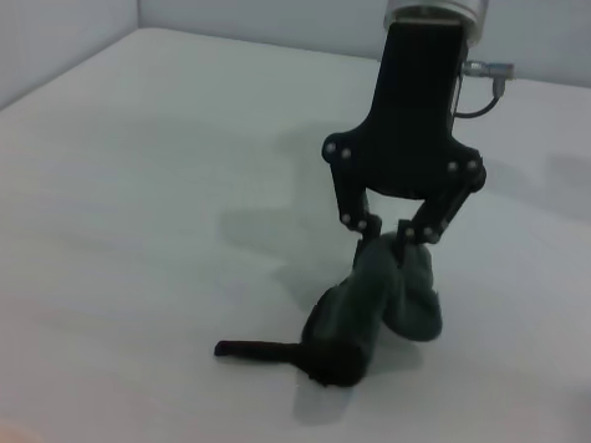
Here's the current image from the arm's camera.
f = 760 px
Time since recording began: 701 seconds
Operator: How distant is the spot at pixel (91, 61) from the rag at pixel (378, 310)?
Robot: 51.9 cm
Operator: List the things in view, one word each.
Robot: Gripper, cloth, table
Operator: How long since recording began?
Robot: It has been 701 seconds since recording began.
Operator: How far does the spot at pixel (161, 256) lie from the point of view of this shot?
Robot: 50.6 cm
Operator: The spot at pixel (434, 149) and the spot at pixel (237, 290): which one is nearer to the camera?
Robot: the spot at pixel (434, 149)
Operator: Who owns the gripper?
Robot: I can't tell from the photo who owns it.
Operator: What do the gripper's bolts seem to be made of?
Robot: They seem to be made of metal.
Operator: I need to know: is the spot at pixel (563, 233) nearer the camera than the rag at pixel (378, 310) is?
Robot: no
